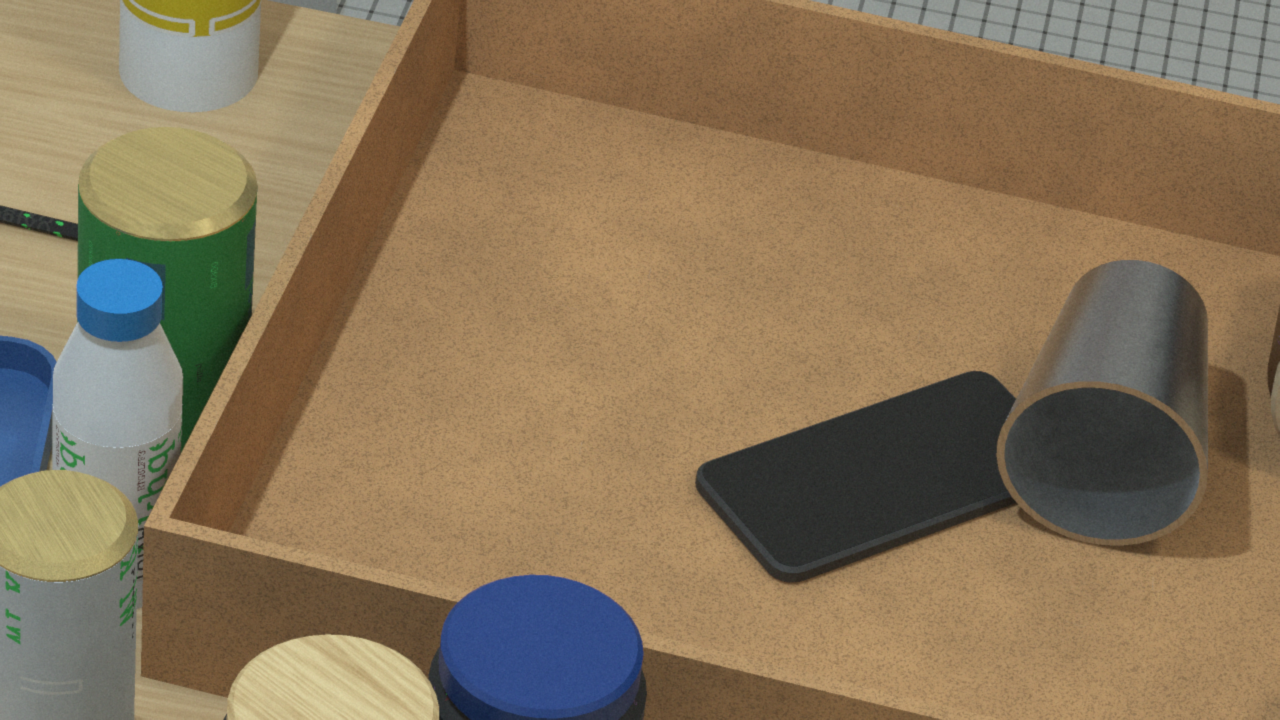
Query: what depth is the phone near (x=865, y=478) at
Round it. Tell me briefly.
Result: The depth is 1.6 metres.
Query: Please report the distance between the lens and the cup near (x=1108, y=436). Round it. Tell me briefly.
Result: Looks like 1.6 metres.
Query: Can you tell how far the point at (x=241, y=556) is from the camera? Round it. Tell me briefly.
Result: 1.4 metres from the camera.
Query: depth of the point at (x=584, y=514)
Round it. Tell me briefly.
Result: Roughly 1.6 metres from the viewpoint.
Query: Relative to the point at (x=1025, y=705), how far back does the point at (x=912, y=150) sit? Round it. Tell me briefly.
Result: The gap is 0.2 metres.
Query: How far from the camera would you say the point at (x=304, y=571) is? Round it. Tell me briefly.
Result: That's 1.4 metres.
